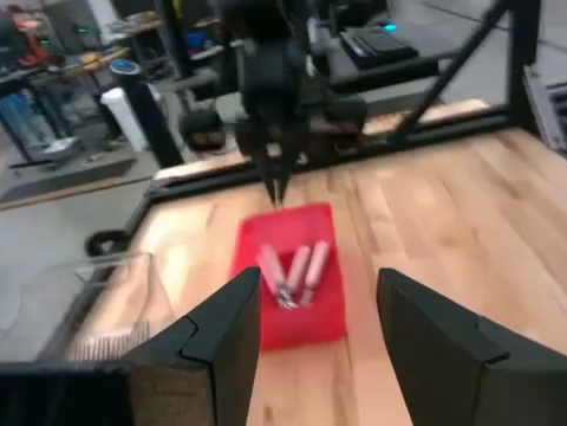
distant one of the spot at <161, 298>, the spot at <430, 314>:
The spot at <161, 298>.
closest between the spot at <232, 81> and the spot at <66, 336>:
The spot at <66, 336>.
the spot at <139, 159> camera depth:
371.4 centimetres.
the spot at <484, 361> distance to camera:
5.8 centimetres.
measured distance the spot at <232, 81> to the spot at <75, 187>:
303.7 centimetres.
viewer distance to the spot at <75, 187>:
352.4 centimetres.
